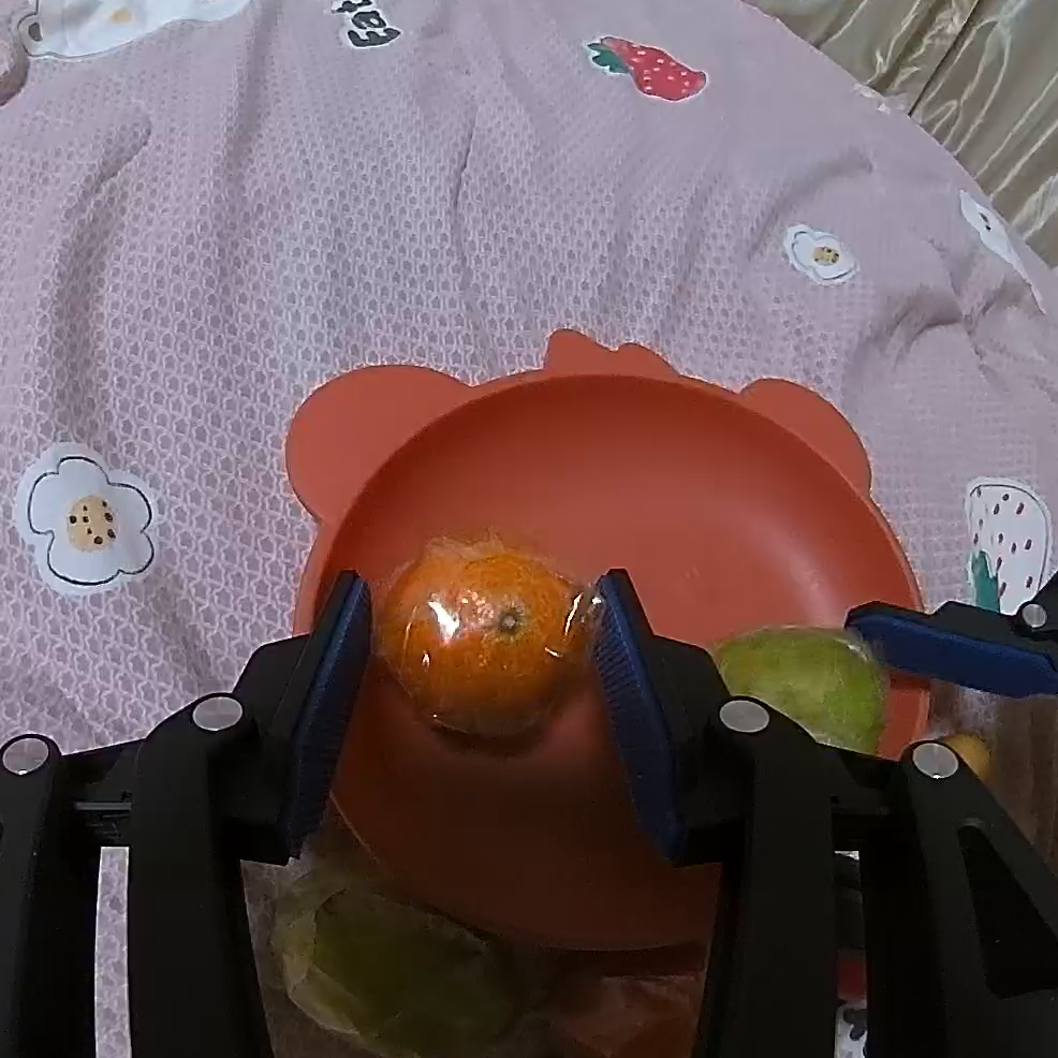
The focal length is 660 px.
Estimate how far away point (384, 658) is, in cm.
11.8
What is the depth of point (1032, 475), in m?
0.211
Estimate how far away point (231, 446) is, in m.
0.147
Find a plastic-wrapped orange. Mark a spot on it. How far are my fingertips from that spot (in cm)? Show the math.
Where the fingertips would meet: at (478, 606), depth ≈ 13.1 cm
Plastic-wrapped orange: at (482, 655), depth ≈ 10.4 cm
Ahead = object depth - fingertip depth = 10.4 - 13.1 = -2.7 cm
Right of the fingertips ≈ 0.1 cm
Down from the fingertips ≈ 0.1 cm
Distance = √(ahead² + right² + down²) = √((-2.7)² + 0.1² + 0.1²) = 2.7 cm
